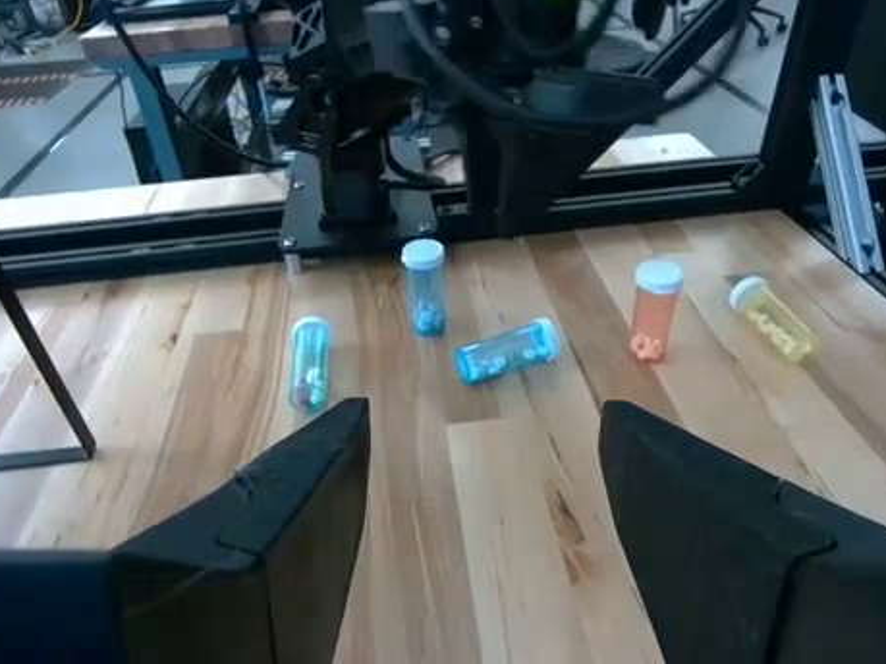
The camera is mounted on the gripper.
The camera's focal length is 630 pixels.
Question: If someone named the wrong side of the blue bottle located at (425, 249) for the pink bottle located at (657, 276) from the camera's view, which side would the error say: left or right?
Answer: left

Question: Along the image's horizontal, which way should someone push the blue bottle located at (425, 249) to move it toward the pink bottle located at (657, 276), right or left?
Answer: right

